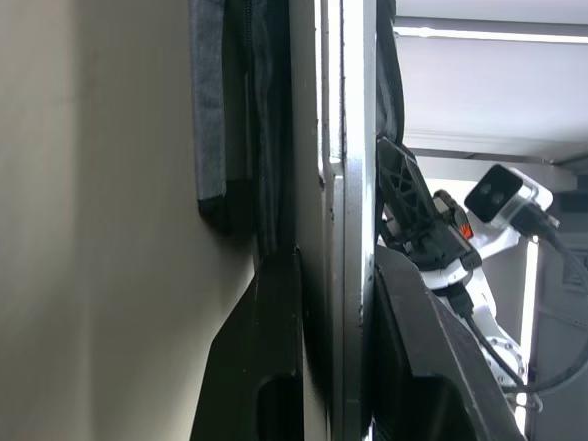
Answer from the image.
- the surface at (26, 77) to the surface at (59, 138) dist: 1.1 cm
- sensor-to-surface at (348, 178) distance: 6.5 cm
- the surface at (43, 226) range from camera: 6.9 cm
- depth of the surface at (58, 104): 7.2 cm
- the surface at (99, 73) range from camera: 8.1 cm
